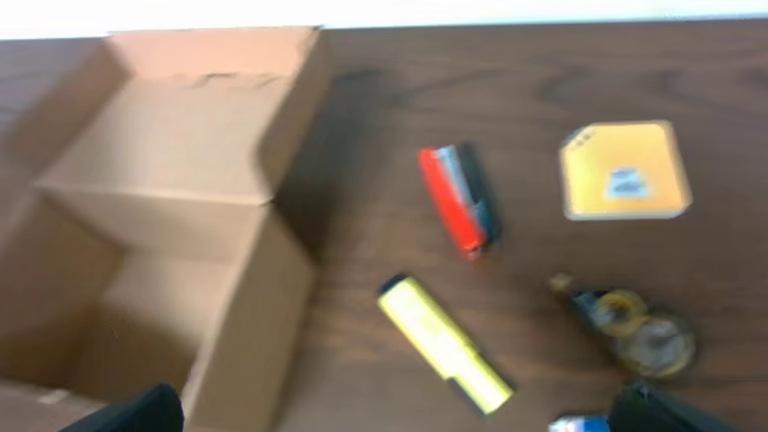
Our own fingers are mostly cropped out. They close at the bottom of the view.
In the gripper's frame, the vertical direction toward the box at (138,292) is down.
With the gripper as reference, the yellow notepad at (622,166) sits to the right.
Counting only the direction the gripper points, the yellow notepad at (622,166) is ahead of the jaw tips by 0.27 m.
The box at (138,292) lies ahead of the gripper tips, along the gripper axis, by 0.26 m.
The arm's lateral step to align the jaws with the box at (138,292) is 0.22 m to the left.
